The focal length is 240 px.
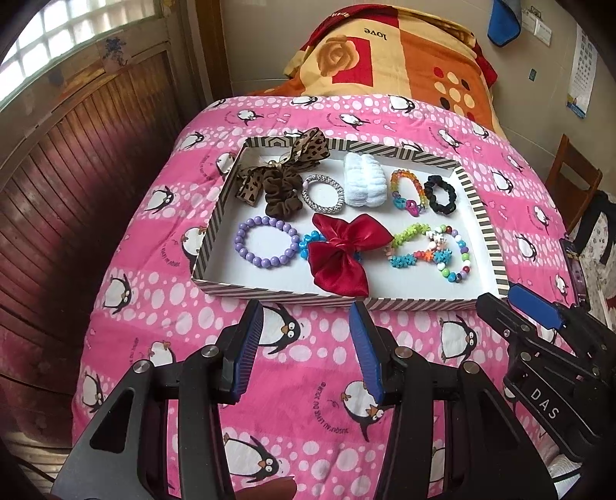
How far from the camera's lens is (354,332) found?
0.357 feet

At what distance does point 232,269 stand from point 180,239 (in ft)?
0.265

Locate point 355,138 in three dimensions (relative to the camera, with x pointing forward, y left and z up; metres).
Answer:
(0.341, -0.080, 0.181)

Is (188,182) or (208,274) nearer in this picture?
(208,274)

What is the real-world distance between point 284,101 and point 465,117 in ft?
1.274

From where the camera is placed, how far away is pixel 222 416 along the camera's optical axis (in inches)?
6.42

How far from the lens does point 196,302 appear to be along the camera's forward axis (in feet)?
0.722

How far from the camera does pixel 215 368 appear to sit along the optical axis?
0.233 ft

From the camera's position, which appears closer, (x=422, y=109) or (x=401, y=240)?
(x=401, y=240)

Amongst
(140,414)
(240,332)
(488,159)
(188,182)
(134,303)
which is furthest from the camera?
(488,159)

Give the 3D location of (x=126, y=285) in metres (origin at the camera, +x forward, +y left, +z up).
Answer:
(0.220, 0.210, -0.039)

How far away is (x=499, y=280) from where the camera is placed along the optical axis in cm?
20.2

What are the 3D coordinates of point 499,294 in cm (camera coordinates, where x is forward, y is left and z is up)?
(19.9, -22.0, -4.7)

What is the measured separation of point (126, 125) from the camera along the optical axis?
326 millimetres

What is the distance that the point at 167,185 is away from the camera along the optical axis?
295 millimetres

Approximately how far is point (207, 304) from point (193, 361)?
0.531 ft

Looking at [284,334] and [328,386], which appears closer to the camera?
[328,386]

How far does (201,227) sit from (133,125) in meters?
0.347

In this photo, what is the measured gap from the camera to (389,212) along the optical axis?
28.1cm

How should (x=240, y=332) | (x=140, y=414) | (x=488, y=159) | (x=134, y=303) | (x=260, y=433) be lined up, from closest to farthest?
(x=140, y=414) < (x=240, y=332) < (x=260, y=433) < (x=134, y=303) < (x=488, y=159)

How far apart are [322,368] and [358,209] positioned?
0.185 m

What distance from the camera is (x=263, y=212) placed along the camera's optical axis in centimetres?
27.7

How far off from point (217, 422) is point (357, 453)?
17.3 cm
